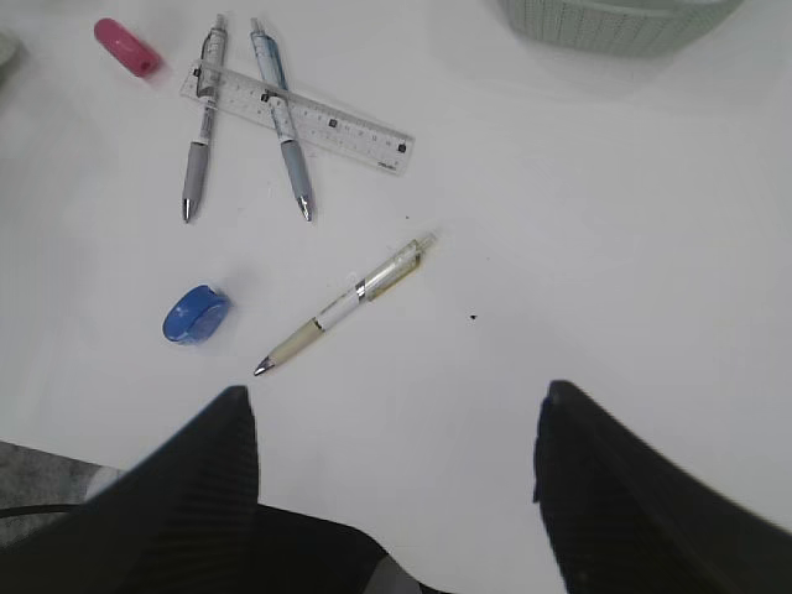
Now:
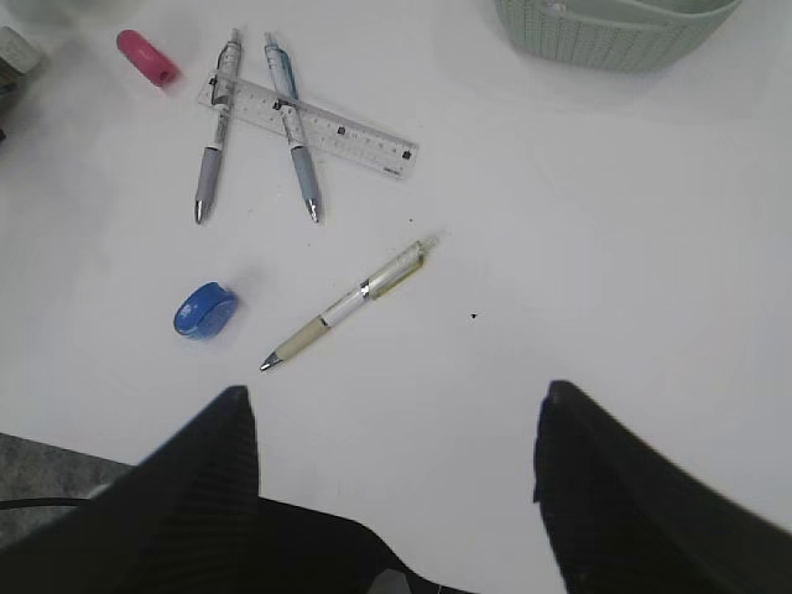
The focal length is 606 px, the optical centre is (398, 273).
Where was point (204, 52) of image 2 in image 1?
[187, 40]
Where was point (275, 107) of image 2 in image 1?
[263, 98]
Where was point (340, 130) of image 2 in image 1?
[332, 122]
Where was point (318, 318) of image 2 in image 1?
[312, 321]
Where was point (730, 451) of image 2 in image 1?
[739, 454]
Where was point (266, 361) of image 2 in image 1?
[260, 366]
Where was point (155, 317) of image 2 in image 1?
[143, 323]
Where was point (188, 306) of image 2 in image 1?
[178, 311]
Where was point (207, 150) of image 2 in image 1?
[193, 145]
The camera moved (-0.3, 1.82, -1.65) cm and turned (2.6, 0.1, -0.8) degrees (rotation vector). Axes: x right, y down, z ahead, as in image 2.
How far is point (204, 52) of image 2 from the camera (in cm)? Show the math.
In image 1: (187, 40)
Lens distortion: small
With the camera's turn undone = (187, 40) rotated by (-2.6, -0.1, 0.8) degrees = (192, 68)
Shift in y = 68 - 52 = 16 px
Pixels from centre = 68 - 273 = -205 px
Depth = (focal length · move down - pixels from centre · move ahead) / shift = (606 · 1.82 - (-205) · (-1.65)) / 16 = (1102.92 - 338.25) / 16 = 764.67 / 16 = 47.8 cm
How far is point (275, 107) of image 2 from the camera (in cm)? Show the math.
In image 1: (263, 98)
Lens distortion: small
With the camera's turn undone = (263, 98) rotated by (-2.6, -0.1, 0.8) degrees = (266, 126)
Shift in y = 126 - 107 = 19 px
Pixels from centre = 126 - 273 = -147 px
Depth = (focal length · move down - pixels from centre · move ahead) / shift = (606 · 1.82 - (-147) · (-1.65)) / 19 = (1102.92 - 242.55) / 19 = 860.37 / 19 = 45.3 cm
